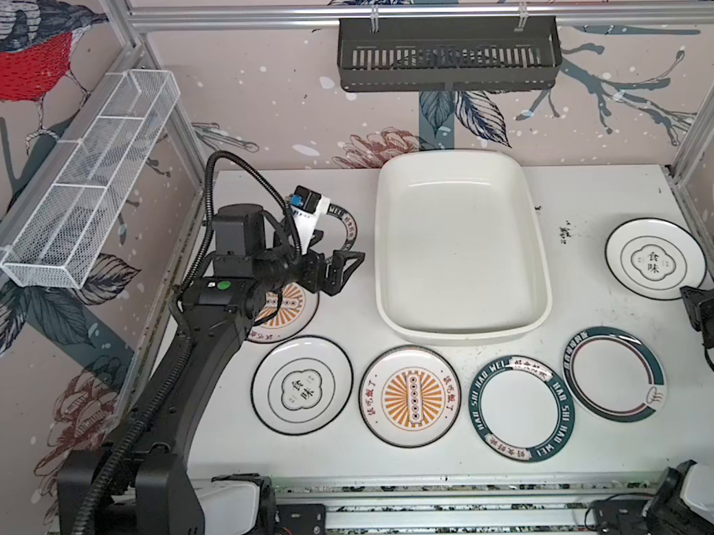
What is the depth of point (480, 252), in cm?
106.7
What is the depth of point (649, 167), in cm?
124.1
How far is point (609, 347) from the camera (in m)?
0.933
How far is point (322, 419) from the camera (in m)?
0.848
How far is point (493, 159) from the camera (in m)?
1.150
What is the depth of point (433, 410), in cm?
86.2
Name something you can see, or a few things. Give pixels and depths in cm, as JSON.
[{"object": "green rim hao wei plate", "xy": [522, 407], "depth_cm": 86.3}, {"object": "white plastic bin", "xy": [462, 259], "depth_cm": 105.8}]
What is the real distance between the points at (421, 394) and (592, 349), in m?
0.330
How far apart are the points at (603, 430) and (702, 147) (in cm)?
72.4
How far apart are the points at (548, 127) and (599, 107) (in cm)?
12.1
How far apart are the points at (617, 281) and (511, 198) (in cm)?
31.9
